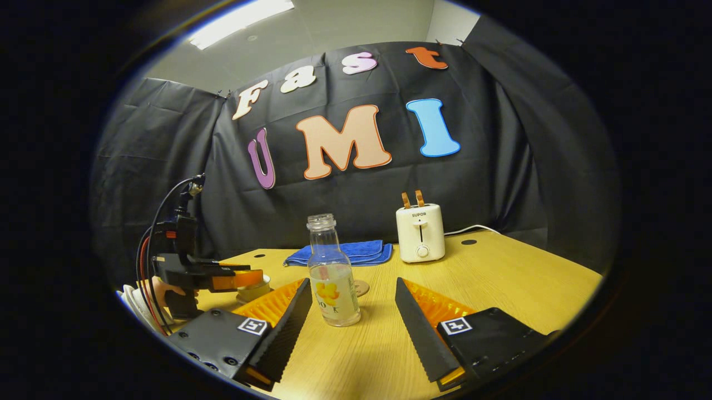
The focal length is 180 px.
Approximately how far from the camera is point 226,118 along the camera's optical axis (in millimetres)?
905

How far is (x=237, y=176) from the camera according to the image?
2.710 ft

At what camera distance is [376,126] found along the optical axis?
0.626 meters

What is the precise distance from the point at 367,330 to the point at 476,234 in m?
0.552

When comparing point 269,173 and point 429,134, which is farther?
point 269,173

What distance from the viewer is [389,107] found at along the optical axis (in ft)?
2.003

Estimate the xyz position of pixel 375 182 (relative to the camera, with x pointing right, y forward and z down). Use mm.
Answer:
(69, 642, -93)

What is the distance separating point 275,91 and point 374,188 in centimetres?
94.0

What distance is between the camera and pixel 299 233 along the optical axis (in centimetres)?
74.4

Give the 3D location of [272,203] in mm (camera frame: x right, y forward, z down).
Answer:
(-397, 769, -7)

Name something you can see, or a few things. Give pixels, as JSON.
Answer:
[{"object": "uncapped water bottle", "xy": [332, 278]}]

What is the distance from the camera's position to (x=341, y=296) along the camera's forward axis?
0.621 feet

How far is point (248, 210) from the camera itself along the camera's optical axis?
811 mm

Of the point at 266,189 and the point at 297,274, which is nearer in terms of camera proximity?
the point at 297,274

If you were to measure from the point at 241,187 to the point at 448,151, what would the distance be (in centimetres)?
100.6

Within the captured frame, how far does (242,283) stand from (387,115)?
74.6cm

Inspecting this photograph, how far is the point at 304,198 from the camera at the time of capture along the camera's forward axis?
28.42 inches

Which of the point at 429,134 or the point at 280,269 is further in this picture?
the point at 429,134
